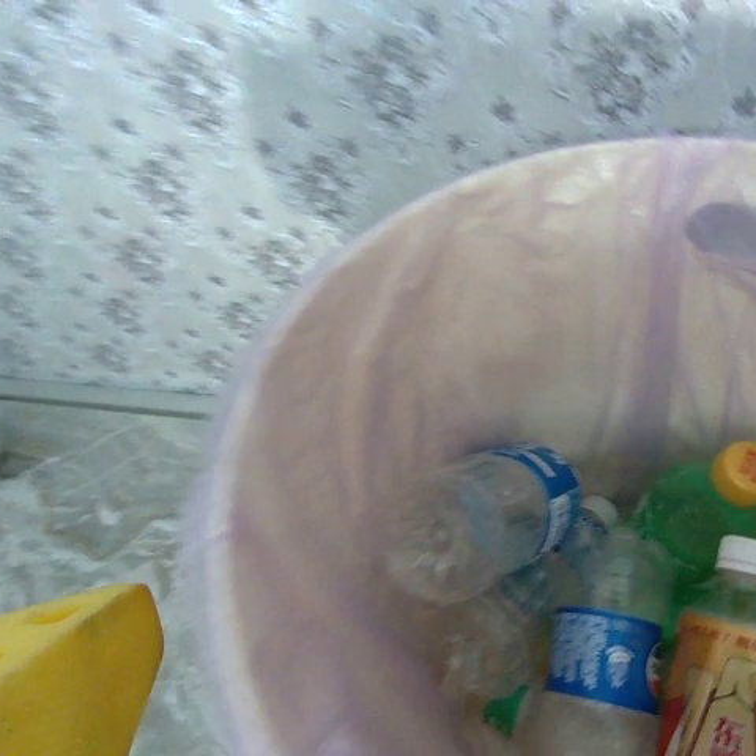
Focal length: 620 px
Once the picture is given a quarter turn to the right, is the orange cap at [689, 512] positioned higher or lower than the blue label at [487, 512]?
Lower.

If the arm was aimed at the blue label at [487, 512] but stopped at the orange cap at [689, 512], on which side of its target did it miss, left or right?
Right.

